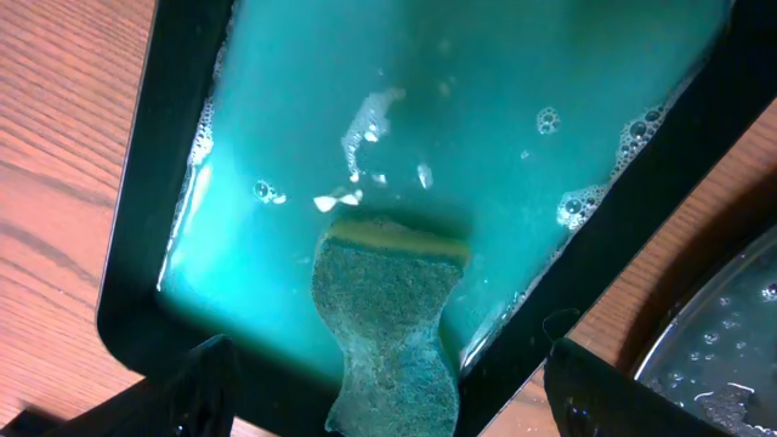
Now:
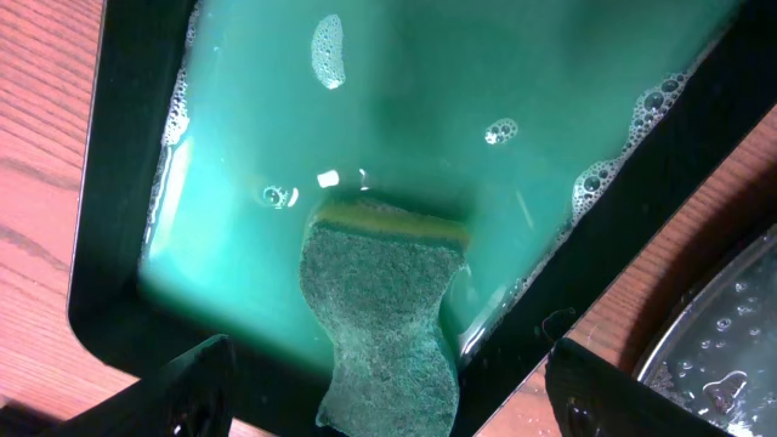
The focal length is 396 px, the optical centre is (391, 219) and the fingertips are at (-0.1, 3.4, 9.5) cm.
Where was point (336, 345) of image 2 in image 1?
[346, 354]
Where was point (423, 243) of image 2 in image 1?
[425, 259]
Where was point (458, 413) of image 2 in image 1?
[459, 420]
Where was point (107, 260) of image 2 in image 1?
[133, 270]
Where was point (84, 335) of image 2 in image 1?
[109, 341]
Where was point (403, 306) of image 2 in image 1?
[407, 317]
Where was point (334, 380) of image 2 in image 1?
[343, 388]
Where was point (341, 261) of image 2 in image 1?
[350, 275]
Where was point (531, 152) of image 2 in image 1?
[528, 173]
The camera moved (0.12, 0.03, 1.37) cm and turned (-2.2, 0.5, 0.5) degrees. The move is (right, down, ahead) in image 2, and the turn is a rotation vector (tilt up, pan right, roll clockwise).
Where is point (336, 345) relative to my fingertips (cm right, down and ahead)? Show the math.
Match in image 1: (346, 354)
Lens distortion: small
With the camera's turn undone = (346, 354) rotated by (2.2, -0.5, -0.5) degrees = (344, 338)
Disparity in x = 344 - 336 = 8 px, too small to triangulate
Depth ≈ 17.8 cm
Right of the camera = (x - centre x) × depth / focal length = (336 - 391) × 17.8 / 396 = -2.5 cm
Down from the camera = (y - centre y) × depth / focal length = (345 - 219) × 17.8 / 396 = 5.7 cm
From the fingertips = (right, down, depth) - fingertips = (-2.5, 5.7, 17.8) - (-0.1, 3.4, 9.5) = (-2.4, 2.3, 8.3) cm
Between the fingers? no
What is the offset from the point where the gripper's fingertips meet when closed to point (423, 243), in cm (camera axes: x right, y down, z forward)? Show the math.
Match in image 1: (425, 259)
Lens distortion: small
With the camera's turn undone = (425, 259) rotated by (2.2, -0.5, -0.5) degrees = (422, 243)
Disparity in x = 422 - 423 = -1 px, too small to triangulate
Depth ≈ 15.3 cm
Right of the camera = (x - centre x) × depth / focal length = (423 - 391) × 15.3 / 396 = 1.2 cm
Down from the camera = (y - centre y) × depth / focal length = (243 - 219) × 15.3 / 396 = 0.9 cm
From the fingertips = (right, down, depth) - fingertips = (1.2, 0.9, 15.3) - (-0.1, 3.4, 9.5) = (1.3, -2.5, 5.8) cm
Between the fingers? no
